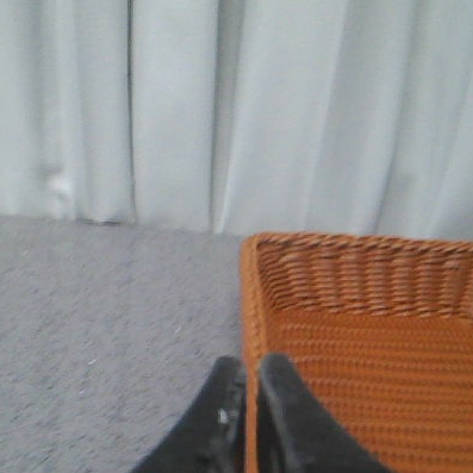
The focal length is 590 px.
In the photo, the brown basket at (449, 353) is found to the right of the gripper.
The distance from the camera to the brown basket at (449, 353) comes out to 45 cm.
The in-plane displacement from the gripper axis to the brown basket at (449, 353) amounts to 15 cm right and 15 cm down.
